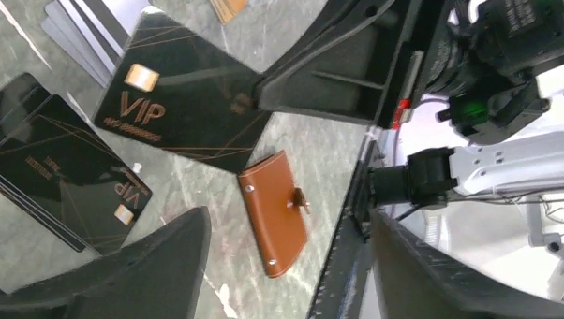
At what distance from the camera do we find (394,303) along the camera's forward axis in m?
0.108

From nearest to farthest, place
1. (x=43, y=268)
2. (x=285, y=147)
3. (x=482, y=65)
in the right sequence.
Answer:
(x=43, y=268) < (x=482, y=65) < (x=285, y=147)

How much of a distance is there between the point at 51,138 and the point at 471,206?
118.2 centimetres

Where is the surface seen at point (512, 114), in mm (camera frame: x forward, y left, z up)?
(326, -193, 38)

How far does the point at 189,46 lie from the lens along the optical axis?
0.178 m

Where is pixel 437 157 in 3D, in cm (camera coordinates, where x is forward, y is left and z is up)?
(58.4, -23.1, 0.3)

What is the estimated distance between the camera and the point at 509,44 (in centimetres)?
26.0

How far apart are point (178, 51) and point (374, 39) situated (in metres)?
0.120

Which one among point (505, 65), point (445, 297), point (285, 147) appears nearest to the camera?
point (445, 297)

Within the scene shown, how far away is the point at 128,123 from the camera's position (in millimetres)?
172

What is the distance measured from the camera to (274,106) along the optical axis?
8.43 inches

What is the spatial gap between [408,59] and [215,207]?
0.189 m

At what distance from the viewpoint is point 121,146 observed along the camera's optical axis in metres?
0.263

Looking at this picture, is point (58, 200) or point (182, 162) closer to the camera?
point (58, 200)

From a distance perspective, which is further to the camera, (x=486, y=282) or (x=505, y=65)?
(x=505, y=65)

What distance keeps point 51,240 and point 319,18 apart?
0.623 feet

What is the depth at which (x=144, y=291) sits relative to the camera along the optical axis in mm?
92

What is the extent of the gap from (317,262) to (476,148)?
0.910ft

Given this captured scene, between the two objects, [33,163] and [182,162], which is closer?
[33,163]

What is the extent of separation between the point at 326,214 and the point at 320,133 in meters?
0.108

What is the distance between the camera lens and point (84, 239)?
229 millimetres

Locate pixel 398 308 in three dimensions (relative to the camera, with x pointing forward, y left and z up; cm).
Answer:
(10.3, -3.1, -3.9)

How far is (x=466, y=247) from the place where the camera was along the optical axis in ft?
4.163
